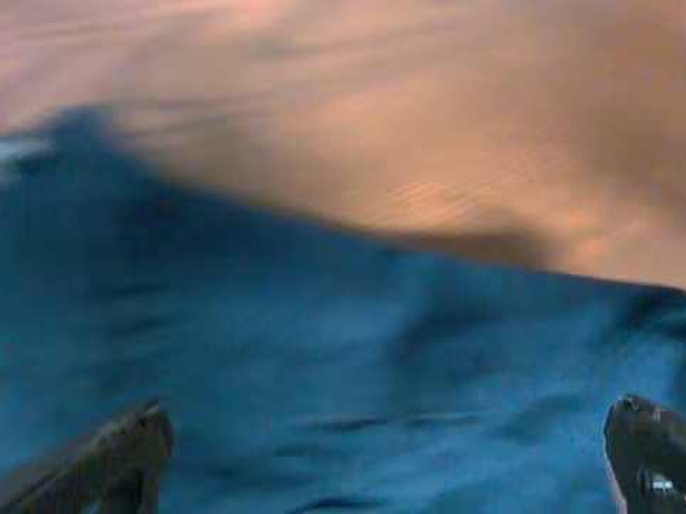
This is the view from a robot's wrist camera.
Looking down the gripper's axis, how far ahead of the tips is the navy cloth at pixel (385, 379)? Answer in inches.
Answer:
about 5.8in
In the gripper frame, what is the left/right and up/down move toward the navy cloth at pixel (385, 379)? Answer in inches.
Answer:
0.1in left, 4.5in down
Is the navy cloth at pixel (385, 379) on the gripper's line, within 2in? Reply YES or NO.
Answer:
NO
